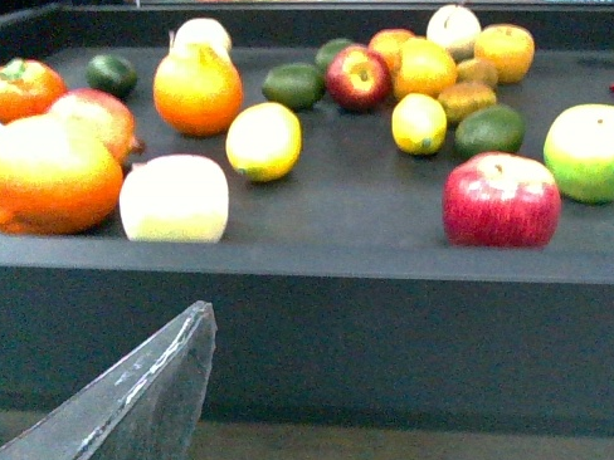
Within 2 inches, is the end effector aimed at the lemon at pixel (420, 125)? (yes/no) No.
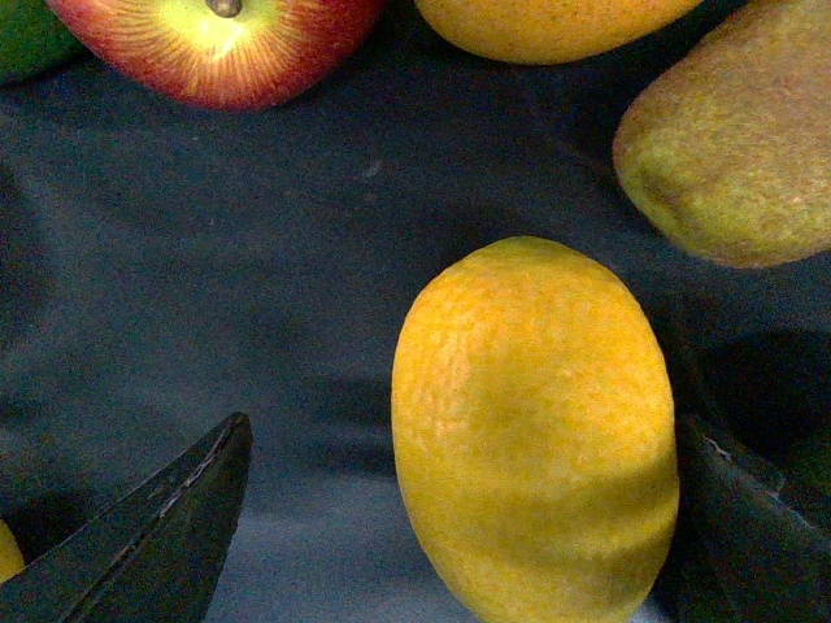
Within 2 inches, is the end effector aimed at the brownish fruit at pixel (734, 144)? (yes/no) No.
